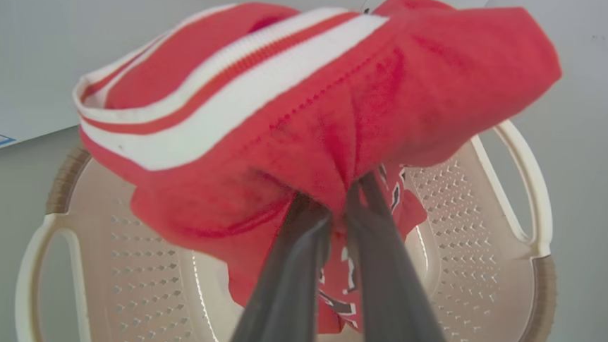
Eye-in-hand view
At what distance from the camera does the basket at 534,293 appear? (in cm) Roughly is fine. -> approx. 20cm
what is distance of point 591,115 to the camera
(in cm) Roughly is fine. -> approx. 38cm
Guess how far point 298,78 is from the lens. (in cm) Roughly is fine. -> approx. 8cm
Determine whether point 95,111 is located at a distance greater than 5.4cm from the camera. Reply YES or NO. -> YES
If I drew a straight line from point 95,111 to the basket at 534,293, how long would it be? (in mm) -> approx. 247mm
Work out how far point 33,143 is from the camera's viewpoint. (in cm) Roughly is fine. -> approx. 41cm
